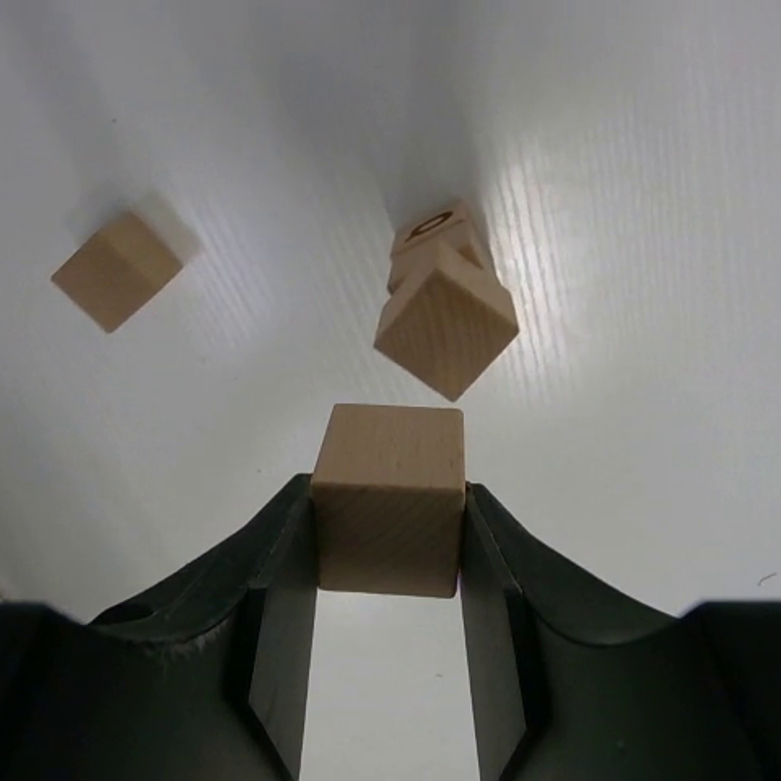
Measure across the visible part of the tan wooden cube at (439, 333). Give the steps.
Actual size: about 3.8 cm
Edges: (410, 371), (487, 272)
Size in the image = sqrt((487 - 410)^2 + (371 - 272)^2) = 125 px
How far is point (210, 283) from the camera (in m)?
0.27
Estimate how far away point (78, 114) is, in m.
0.24
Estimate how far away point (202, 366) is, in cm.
29.0
